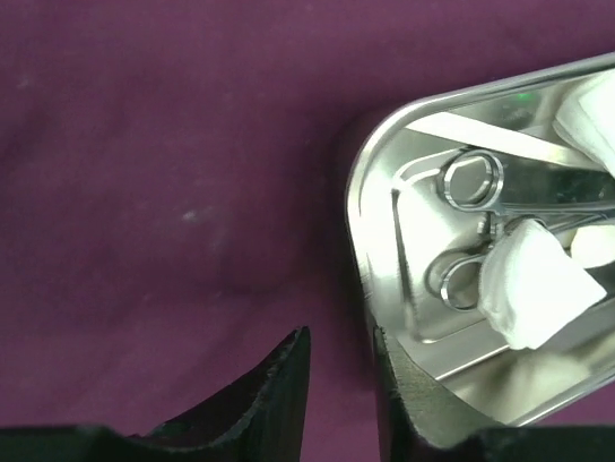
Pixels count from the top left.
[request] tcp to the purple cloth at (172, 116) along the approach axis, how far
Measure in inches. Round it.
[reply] 2in
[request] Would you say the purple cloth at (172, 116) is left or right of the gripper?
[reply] left
